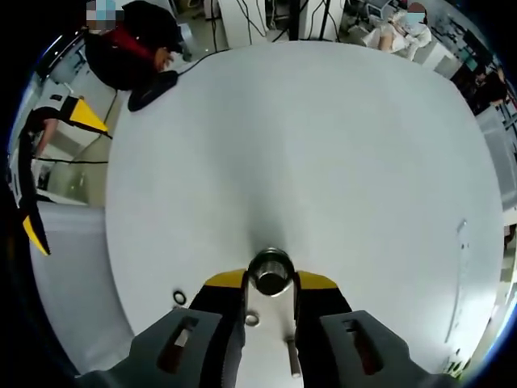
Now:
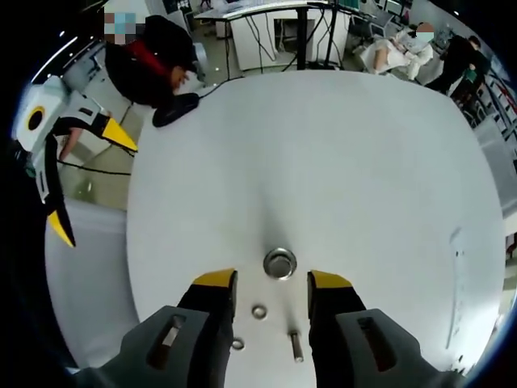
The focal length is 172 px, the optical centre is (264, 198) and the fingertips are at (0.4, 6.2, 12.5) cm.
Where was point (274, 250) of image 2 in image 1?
[264, 250]
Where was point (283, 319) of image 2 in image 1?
[279, 325]
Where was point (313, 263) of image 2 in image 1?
[310, 263]
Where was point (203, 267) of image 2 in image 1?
[192, 270]
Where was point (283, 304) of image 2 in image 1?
[278, 309]
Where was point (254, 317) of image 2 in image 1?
[246, 324]
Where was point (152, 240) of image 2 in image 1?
[131, 240]
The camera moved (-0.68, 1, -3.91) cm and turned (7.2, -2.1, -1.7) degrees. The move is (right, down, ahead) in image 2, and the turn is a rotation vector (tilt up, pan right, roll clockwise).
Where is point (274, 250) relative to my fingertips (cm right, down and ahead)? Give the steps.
Same point in image 1: (264, 250)
Lens distortion: small
Corrected for the turn = (264, 250) rotated by (-7.2, 2.1, 1.7) degrees = (269, 275)
Shift in y = 275 - 250 = 25 px
Pixels from centre = 275 - 198 = 77 px
Depth = (focal length · move down - pixels from centre · move ahead) / shift = (172 · 1 - 77 · (-3.91)) / 25 = (172 - (-301.07)) / 25 = 473.07 / 25 = 18.9 cm
Right of the camera ≈ 1.1 cm
Down from the camera ≈ 6.0 cm
Offset = (right, down, depth) - fingertips = (1.1, 6.0, 18.9) - (0.4, 6.2, 12.5) = (0.7, -0.2, 6.4) cm
Would the fingertips close on that exact spot? no
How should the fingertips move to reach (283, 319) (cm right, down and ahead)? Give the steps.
Same point in image 1: (279, 325)
Lens distortion: too large to triangulate
Estimated depth ≈ 17.1 cm
Right of the camera ≈ 2.4 cm
Down from the camera ≈ 14.9 cm
Offset = (right, down, depth) - fingertips = (2.4, 14.9, 17.1) - (0.4, 6.2, 12.5) = (2.0, 8.7, 4.6) cm
Would the fingertips close on that exact spot? no
